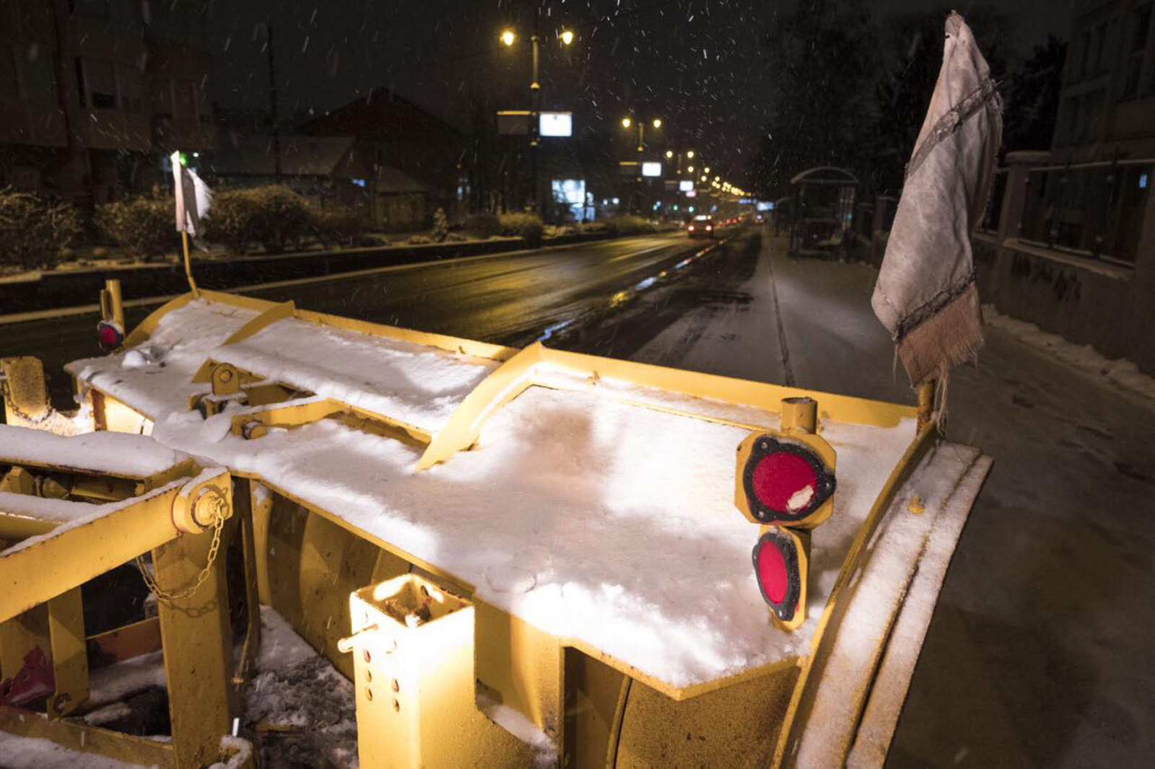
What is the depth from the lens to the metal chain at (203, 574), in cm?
230.5
